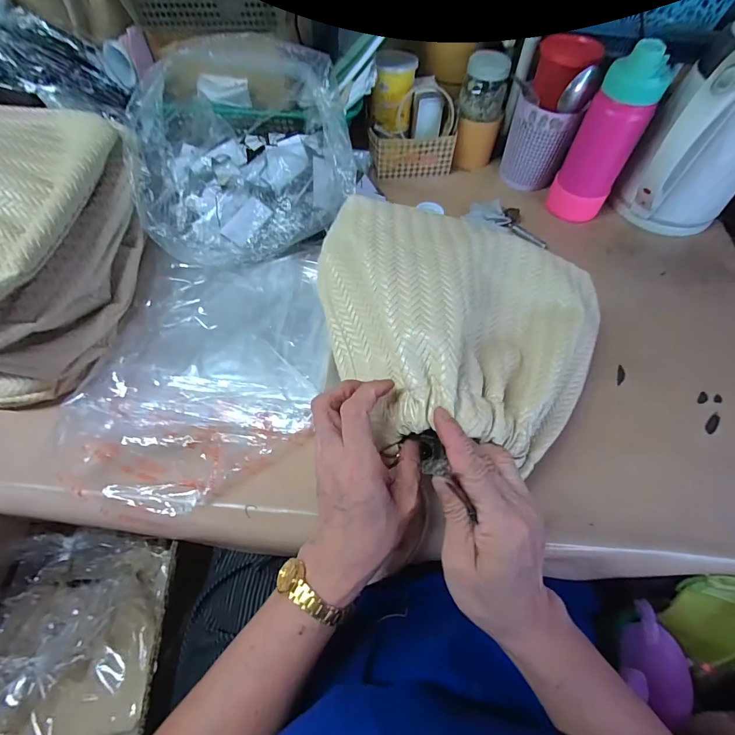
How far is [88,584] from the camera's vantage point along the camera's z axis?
671 millimetres

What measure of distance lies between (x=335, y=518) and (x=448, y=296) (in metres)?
0.182

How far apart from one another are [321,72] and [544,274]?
1.118 feet

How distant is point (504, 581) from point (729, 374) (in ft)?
1.345

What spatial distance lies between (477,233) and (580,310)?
0.117 m

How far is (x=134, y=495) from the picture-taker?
14.31 inches

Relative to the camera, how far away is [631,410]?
1.415 ft

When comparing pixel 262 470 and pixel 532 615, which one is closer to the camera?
pixel 532 615

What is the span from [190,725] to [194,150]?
58.6 cm

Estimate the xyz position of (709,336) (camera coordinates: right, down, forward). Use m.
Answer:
(0.414, -0.038, 0.481)

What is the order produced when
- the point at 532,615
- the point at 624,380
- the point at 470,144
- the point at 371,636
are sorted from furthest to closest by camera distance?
the point at 470,144 → the point at 624,380 → the point at 371,636 → the point at 532,615

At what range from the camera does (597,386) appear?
449mm

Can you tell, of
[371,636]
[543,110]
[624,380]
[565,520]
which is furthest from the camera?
[543,110]

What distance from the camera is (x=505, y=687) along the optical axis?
0.297m

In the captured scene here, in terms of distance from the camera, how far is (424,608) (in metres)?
0.382

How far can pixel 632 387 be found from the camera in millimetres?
447

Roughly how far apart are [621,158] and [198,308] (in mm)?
572

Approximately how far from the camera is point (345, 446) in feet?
0.904

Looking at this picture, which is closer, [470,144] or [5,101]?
[5,101]

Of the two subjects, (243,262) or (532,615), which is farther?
(243,262)

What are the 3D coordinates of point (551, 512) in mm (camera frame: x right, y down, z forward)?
(180, 142, 390)

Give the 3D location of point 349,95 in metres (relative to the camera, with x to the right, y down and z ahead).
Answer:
(-0.025, -0.389, 0.569)

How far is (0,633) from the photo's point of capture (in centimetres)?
64.0
